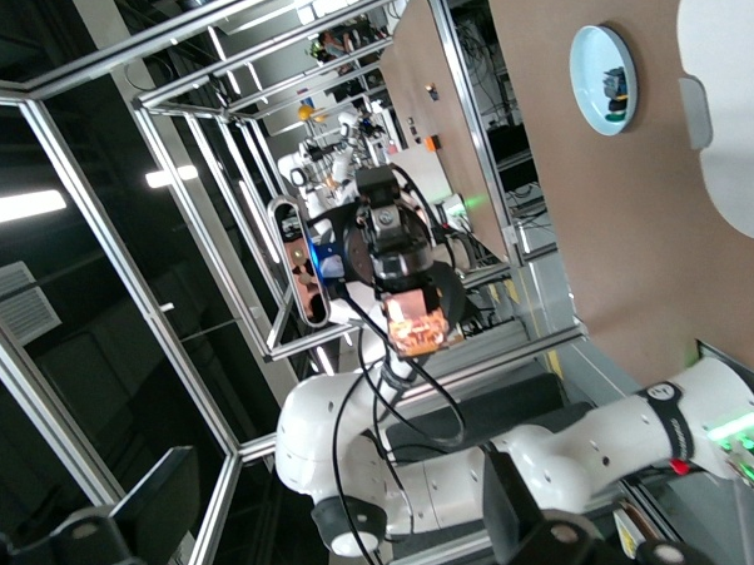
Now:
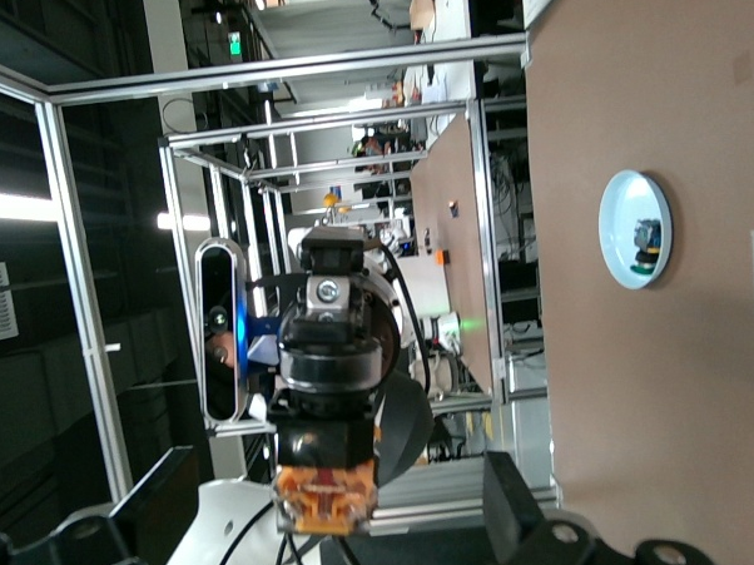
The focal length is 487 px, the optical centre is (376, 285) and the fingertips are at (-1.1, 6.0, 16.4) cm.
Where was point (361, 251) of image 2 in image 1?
[398, 183]
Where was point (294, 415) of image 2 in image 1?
[389, 294]
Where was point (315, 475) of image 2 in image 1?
[411, 323]
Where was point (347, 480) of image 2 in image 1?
[429, 320]
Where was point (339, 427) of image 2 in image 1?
[417, 292]
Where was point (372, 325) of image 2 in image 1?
[412, 228]
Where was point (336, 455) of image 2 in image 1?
[419, 308]
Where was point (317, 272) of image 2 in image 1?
[374, 206]
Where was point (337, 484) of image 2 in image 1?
[424, 324]
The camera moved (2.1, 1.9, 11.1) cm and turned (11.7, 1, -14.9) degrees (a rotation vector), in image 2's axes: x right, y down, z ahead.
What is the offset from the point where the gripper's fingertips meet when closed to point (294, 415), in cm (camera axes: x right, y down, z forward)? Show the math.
In image 1: (389, 294)
Lens distortion: small
Without the rotation = (389, 294) rotated by (-11.7, -1, 14.9) degrees = (365, 396)
Parallax in x = 365 − 294 = 71 px
Pixels from centre = 365 − 376 = -11 px
Depth = (focal length × move right − pixels from centre × move ahead) ÷ parallax = (487 × 2.1 − (-11) × 11.1) ÷ 71 = (1022.7 − (-122.1)) ÷ 71 = 1144.8 ÷ 71 = 16.1 cm
Right of the camera = (x − centre x) × depth ÷ focal length = (294 − 376) × 16.1 ÷ 487 = -2.7 cm
Down from the camera = (y − centre y) × depth ÷ focal length = (415 − 285) × 16.1 ÷ 487 = 4.3 cm
Offset = (right, down, depth) − fingertips = (-2.7, 4.3, 16.1) − (-1.1, 6.0, 16.4) = (-1.6, -1.7, -0.3) cm
Would the fingertips close on that exact spot? maybe
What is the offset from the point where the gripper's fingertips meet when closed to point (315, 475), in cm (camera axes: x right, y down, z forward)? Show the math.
In image 1: (411, 323)
Lens distortion: small
Without the rotation = (411, 323) rotated by (-11.7, -1, 14.9) degrees = (379, 432)
Parallax in x = 379 − 315 = 64 px
Pixels from centre = 379 − 376 = 3 px
Depth = (focal length × move right − pixels from centre × move ahead) ÷ parallax = (487 × 2.1 − 3 × 11.1) ÷ 64 = (1022.7 − 33.3) ÷ 64 = 989.4 ÷ 64 = 15.5 cm
Right of the camera = (x − centre x) × depth ÷ focal length = (315 − 376) × 15.5 ÷ 487 = -1.9 cm
Down from the camera = (y − centre y) × depth ÷ focal length = (475 − 285) × 15.5 ÷ 487 = 6.0 cm
Offset = (right, down, depth) − fingertips = (-1.9, 6.0, 15.5) − (-1.1, 6.0, 16.4) = (-0.8, 0.0, -0.9) cm
Would the fingertips close on that exact spot? yes
